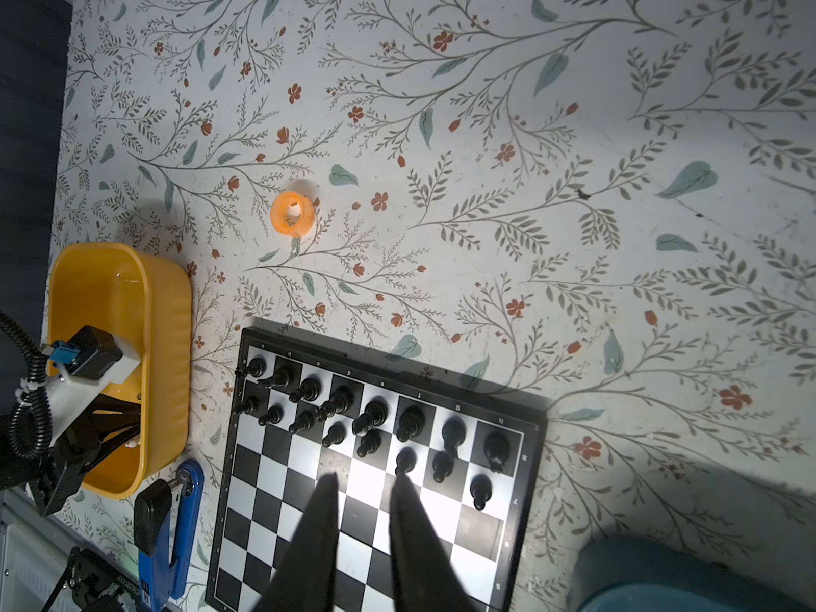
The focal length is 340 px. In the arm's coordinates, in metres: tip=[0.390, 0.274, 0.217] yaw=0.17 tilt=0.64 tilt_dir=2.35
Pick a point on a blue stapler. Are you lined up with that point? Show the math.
Blue stapler: pixel (163, 566)
Where the gripper would land if it went straight down: (458, 375)
Error right in the image ≈ -0.311 m
Error up in the image ≈ -0.207 m
Image right, in the arm's axes = (cos(yaw), sin(yaw)) = (cos(0.17), sin(0.17)) = (0.986, 0.169)
Image up, in the arm's axes = (-sin(yaw), cos(yaw)) = (-0.169, 0.986)
Move = error right · image right + error up · image up = -0.311 · (0.986, 0.169) + (-0.207) · (-0.169, 0.986) = (-0.272, -0.257) m
Target = tip + move = (0.390, 0.274) + (-0.272, -0.257) = (0.118, 0.017) m
Length of the move = √((-0.272)² + (-0.257)²) = 0.374 m
Lined up (within 0.02 m)? 0.374 ≥ 0.02, so no
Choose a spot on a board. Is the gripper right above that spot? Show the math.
Board: pixel (275, 462)
Where the gripper would land if it went straight down: (458, 375)
Error right in the image ≈ -0.172 m
Error up in the image ≈ -0.086 m
Image right, in the arm's axes = (cos(yaw), sin(yaw)) = (cos(0.17), sin(0.17)) = (0.986, 0.169)
Image up, in the arm's axes = (-sin(yaw), cos(yaw)) = (-0.169, 0.986)
Move = error right · image right + error up · image up = -0.172 · (0.986, 0.169) + (-0.086) · (-0.169, 0.986) = (-0.155, -0.114) m
Target = tip + move = (0.390, 0.274) + (-0.155, -0.114) = (0.235, 0.160) m
Length of the move = √((-0.155)² + (-0.114)²) = 0.192 m
Lined up (within 0.02 m)? 0.192 ≥ 0.02, so no
